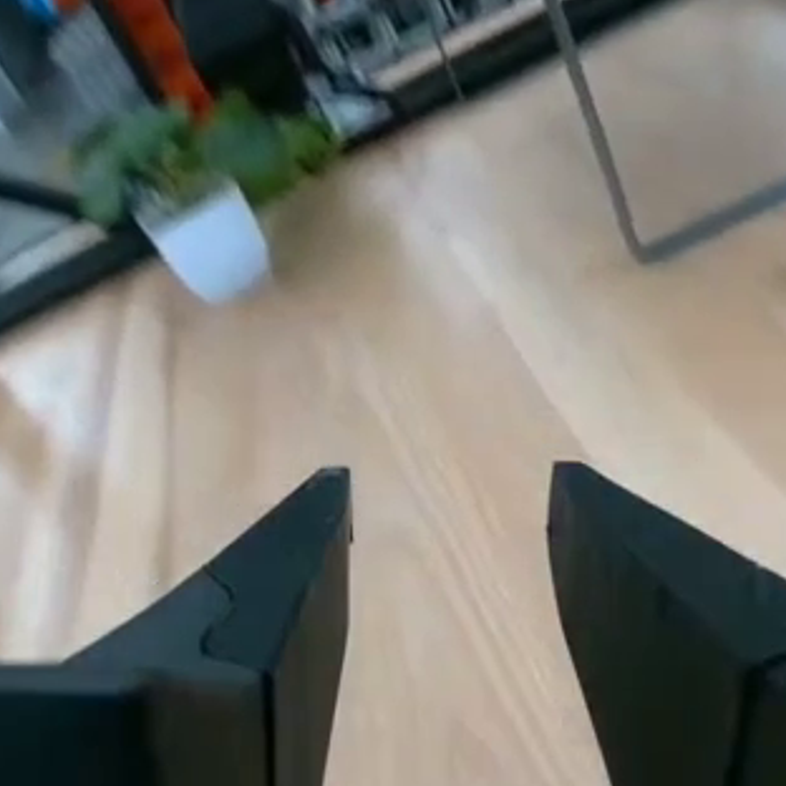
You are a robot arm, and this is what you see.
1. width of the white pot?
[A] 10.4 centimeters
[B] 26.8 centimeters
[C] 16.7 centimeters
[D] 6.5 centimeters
D
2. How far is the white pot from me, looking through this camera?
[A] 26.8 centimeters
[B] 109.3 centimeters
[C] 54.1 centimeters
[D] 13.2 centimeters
C
